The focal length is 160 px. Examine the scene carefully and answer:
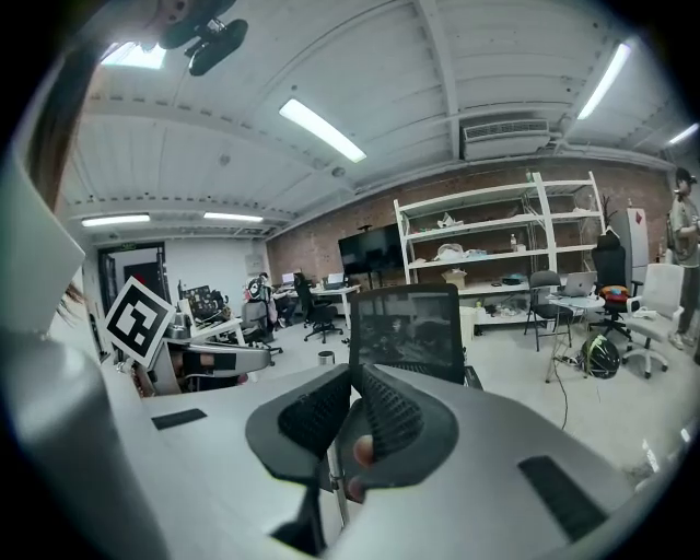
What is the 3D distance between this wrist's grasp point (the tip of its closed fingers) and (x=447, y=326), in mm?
634

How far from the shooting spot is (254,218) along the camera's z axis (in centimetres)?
320.4

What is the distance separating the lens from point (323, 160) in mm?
2353

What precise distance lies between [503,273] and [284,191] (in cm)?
430.2

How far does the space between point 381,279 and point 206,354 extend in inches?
119.71

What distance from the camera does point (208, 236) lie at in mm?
3564

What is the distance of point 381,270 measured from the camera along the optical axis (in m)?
2.871

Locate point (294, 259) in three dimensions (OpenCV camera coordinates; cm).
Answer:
(-172.3, -69.2, 457.1)

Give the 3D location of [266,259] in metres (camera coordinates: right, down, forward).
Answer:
(-3.058, -0.834, 5.301)

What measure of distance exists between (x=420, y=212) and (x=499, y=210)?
1.316 metres

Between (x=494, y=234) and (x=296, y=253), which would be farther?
(x=296, y=253)

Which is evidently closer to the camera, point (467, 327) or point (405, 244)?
point (467, 327)

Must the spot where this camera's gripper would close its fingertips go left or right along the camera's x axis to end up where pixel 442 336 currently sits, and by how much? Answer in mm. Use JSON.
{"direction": "right", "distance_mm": 356}

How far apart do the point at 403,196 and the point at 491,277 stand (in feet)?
6.920

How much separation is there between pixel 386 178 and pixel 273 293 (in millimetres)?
3569

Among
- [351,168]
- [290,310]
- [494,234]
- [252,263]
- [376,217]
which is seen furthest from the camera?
[252,263]

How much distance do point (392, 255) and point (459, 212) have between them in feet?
4.492

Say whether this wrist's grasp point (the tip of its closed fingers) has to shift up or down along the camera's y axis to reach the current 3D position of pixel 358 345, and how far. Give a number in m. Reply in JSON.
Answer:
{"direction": "down", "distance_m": 0.232}

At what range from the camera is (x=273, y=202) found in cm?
340.1

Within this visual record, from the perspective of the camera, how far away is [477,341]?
175.1 centimetres

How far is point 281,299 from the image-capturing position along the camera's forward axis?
3.882 meters

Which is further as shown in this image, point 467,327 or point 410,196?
point 410,196

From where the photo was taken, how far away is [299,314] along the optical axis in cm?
441.9

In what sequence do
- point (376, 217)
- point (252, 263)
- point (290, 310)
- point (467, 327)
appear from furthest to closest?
point (252, 263), point (290, 310), point (376, 217), point (467, 327)

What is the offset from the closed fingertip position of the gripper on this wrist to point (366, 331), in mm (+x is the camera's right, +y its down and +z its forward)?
(63, 170, 643)

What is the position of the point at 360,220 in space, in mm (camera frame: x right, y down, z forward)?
(116, -1347, 3383)

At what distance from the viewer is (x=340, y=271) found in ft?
12.412
